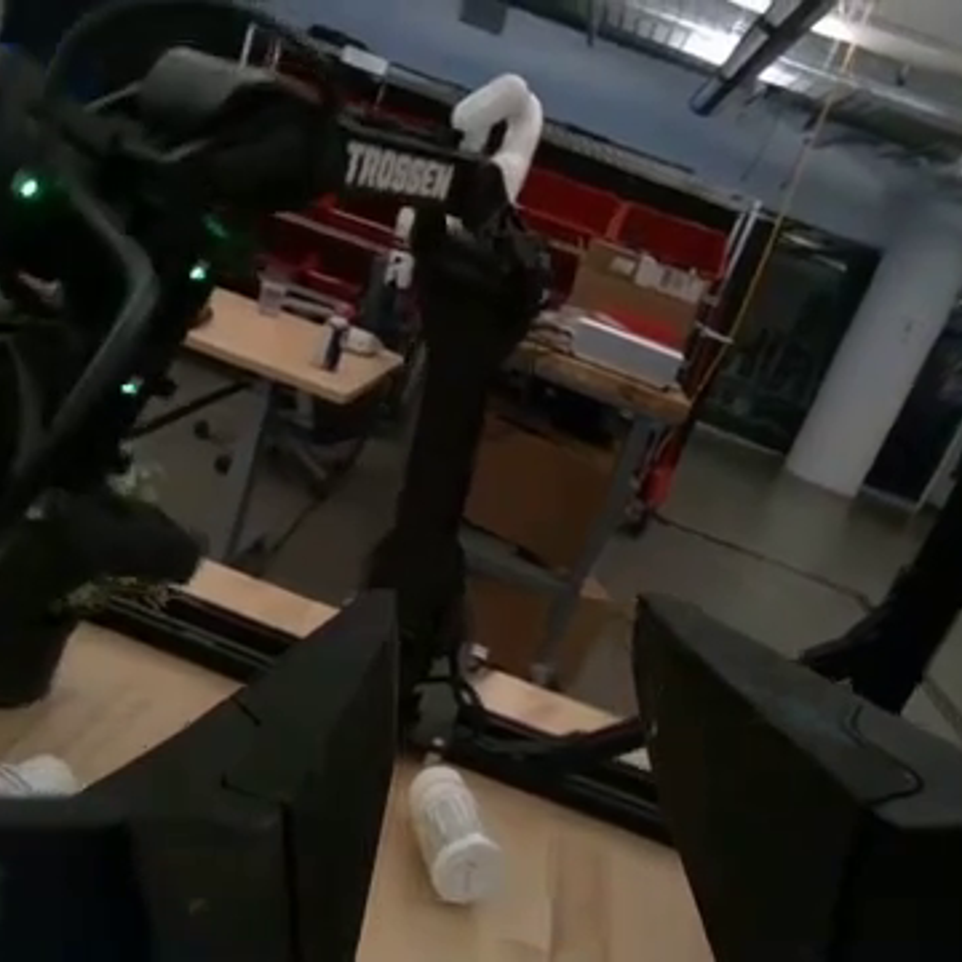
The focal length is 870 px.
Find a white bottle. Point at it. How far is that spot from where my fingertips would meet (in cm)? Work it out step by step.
Where the fingertips would meet: at (531, 640), depth: about 11.0 cm
White bottle: at (460, 853), depth: about 58.1 cm
Ahead = object depth - fingertip depth = 58.1 - 11.0 = 47.1 cm
Right of the fingertips: about -0.4 cm
Down from the fingertips: about 22.6 cm
Distance = sqrt(ahead^2 + right^2 + down^2) = sqrt(47.1^2 + (-0.4)^2 + 22.6^2) = 52.2 cm
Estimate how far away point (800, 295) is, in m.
5.758
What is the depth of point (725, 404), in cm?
601.2
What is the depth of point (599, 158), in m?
4.843
